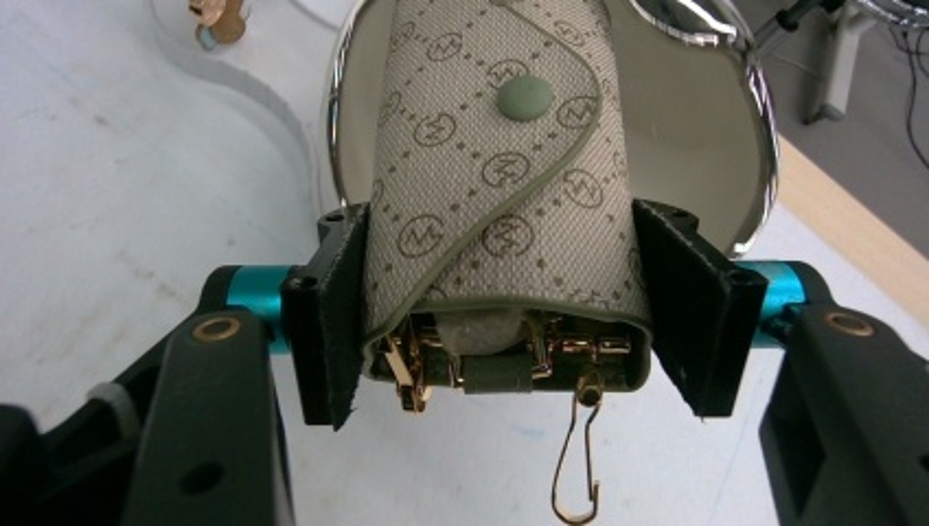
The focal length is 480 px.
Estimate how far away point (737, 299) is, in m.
0.072
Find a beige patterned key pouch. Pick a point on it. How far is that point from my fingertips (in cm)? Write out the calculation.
Where the fingertips would meet: at (501, 290), depth ≈ 11.2 cm
Beige patterned key pouch: at (500, 235), depth ≈ 8.6 cm
Forward = object depth − fingertip depth = 8.6 − 11.2 = -2.6 cm
Right of the fingertips ≈ -0.2 cm
Down from the fingertips ≈ -1.1 cm
Distance = √(forward² + right² + down²) = √((-2.6)² + (-0.2)² + (-1.1)²) = 2.8 cm
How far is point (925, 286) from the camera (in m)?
0.330
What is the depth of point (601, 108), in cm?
9.5
